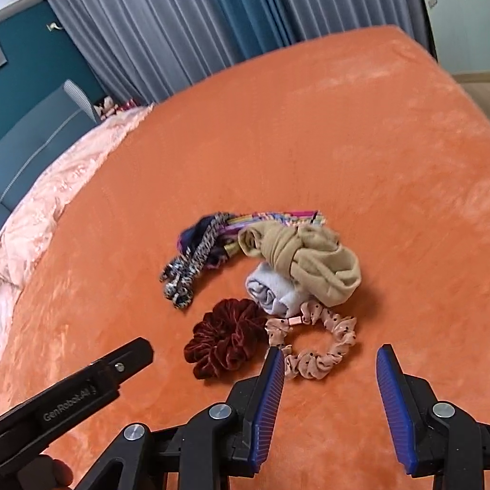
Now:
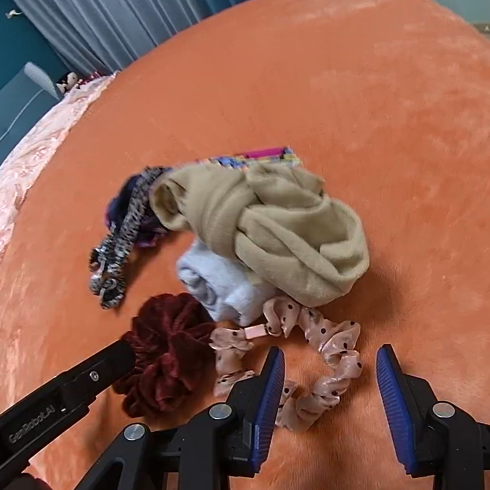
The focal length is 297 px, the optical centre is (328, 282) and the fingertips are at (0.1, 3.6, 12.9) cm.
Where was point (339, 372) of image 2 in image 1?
[342, 341]
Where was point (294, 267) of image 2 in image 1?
[322, 282]
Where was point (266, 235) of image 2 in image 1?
[308, 264]
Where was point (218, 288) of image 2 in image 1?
[276, 293]
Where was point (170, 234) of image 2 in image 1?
[229, 260]
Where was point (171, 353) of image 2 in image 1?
[238, 332]
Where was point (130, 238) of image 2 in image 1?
[201, 261]
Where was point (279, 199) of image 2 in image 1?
[315, 245]
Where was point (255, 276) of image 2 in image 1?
[299, 286]
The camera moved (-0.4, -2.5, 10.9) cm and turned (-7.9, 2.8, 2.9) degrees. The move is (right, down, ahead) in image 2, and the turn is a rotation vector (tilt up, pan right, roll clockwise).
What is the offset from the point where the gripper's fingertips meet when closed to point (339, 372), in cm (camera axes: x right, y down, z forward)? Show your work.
In image 1: (342, 341)
Lens distortion: small
Without the rotation = (342, 341) rotated by (7.9, -2.8, -2.9) degrees = (329, 299)
Shift in y = 299 - 372 = -73 px
Pixels from centre = 299 - 282 = 17 px
Depth = (focal length * move down - pixels from centre * move ahead) / shift = (297 * (-2.5) - 17 * 10.9) / (-73) = (-742.5 - 185.3) / (-73) = -927.8 / (-73) = 12.7 cm
Right of the camera ~ 0.5 cm
Down from the camera ~ 4.0 cm
Offset = (right, down, depth) - fingertips = (0.5, 4.0, 12.7) - (0.1, 3.6, 12.9) = (0.4, 0.4, -0.2) cm
Would the fingertips close on that exact spot? yes
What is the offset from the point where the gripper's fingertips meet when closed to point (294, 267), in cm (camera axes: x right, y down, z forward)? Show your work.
In image 1: (322, 282)
Lens distortion: small
Without the rotation = (322, 282) rotated by (7.9, -2.8, -2.9) degrees = (306, 241)
Shift in y = 241 - 267 = -26 px
Pixels from centre = 241 - 282 = -41 px
Depth = (focal length * move down - pixels from centre * move ahead) / shift = (297 * (-2.5) - (-41) * 10.9) / (-26) = (-742.5 - (-446.9)) / (-26) = -295.6 / (-26) = 11.4 cm
Right of the camera = (x - centre x) * depth / focal length = (294 - 328) * 11.4 / 297 = -1.3 cm
Down from the camera = (y - centre y) * depth / focal length = (267 - 282) * 11.4 / 297 = -0.6 cm
Offset = (right, down, depth) - fingertips = (-1.3, -0.6, 11.4) - (0.1, 3.6, 12.9) = (-1.4, -4.2, -1.5) cm
Would the fingertips close on that exact spot? no
